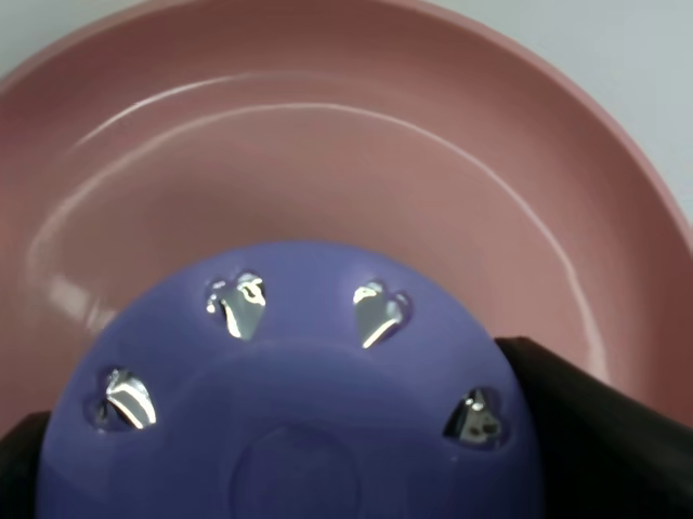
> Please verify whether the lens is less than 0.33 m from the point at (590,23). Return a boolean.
True
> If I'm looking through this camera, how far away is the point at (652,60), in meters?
Approximately 0.210 m.
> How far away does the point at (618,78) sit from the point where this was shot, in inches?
Approximately 8.2 in.
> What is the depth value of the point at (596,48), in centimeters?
Approximately 21.0 cm.
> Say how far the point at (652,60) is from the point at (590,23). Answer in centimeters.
Approximately 2.3 cm.
